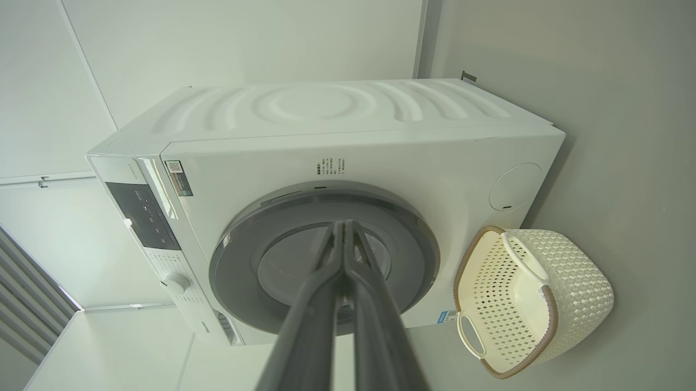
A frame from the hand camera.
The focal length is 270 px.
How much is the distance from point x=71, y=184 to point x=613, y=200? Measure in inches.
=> around 64.4 inches
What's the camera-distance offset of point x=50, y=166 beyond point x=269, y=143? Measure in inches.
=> around 22.7 inches
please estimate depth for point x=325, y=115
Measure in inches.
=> around 19.7 inches
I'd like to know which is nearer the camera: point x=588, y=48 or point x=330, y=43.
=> point x=588, y=48
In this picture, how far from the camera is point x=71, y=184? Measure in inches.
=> around 40.6 inches
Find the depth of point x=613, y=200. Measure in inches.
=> around 16.4 inches
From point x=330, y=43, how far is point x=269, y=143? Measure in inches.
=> around 25.9 inches
